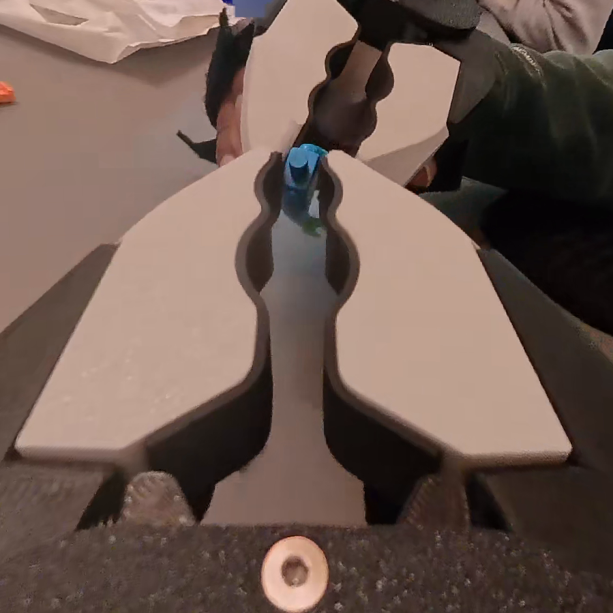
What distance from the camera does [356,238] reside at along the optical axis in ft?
0.317

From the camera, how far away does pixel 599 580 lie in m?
0.056

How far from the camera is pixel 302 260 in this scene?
30.1cm

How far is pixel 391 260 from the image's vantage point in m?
0.093

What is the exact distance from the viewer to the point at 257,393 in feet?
0.249

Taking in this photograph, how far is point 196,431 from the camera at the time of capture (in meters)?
0.070

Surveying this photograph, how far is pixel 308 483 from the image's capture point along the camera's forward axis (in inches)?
8.60

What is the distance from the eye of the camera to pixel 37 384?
0.240 feet

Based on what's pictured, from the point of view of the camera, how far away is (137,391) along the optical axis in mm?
73
